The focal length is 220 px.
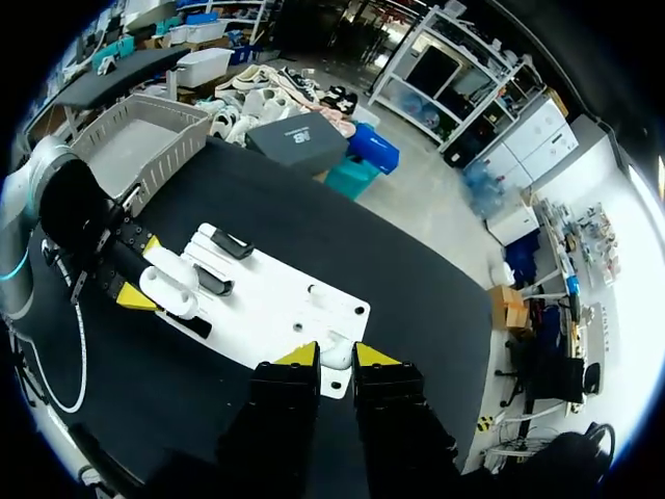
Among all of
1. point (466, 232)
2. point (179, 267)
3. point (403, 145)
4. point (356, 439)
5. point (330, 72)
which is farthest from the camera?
point (330, 72)

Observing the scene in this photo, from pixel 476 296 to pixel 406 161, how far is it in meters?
1.98

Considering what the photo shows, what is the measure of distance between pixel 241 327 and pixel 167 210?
236 mm

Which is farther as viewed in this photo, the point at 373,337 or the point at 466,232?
the point at 466,232

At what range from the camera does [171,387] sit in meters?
0.20

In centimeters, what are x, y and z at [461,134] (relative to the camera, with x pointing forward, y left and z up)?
(220.5, -165.3, 167.7)

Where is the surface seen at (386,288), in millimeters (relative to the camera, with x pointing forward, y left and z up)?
(382, -87, -49)

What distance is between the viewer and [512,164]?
2.05m

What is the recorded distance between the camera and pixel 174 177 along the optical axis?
1.001ft

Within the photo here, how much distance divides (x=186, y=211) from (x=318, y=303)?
10.48 inches

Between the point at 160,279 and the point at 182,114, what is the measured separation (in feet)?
1.38

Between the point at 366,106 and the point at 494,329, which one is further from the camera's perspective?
the point at 366,106

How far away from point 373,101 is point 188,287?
330.4cm

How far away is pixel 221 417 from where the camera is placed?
20.8cm

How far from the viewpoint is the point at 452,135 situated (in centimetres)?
226.9

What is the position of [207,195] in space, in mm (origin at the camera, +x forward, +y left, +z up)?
(320, 225, 113)

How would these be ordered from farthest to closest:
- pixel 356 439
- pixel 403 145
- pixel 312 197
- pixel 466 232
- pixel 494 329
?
1. pixel 403 145
2. pixel 466 232
3. pixel 494 329
4. pixel 312 197
5. pixel 356 439

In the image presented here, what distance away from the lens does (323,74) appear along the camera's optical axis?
2.39 metres

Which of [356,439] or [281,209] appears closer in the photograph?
[356,439]

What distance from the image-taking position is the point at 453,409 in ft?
1.09

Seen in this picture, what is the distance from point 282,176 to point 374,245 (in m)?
0.22

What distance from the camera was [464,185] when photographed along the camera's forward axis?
2449 millimetres

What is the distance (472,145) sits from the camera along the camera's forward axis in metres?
2.24
